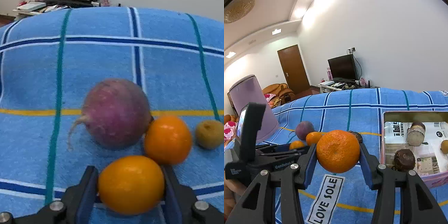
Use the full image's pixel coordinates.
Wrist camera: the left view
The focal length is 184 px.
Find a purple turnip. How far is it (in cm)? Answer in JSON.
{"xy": [116, 113], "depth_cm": 11.6}
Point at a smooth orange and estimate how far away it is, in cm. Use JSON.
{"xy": [131, 184], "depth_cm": 9.5}
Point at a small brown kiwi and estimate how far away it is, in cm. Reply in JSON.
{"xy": [210, 134], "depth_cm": 14.1}
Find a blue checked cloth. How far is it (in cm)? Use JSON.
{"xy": [104, 54], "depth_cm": 17.9}
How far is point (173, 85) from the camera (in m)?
0.186
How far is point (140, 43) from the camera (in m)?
0.186
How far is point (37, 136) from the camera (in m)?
0.141
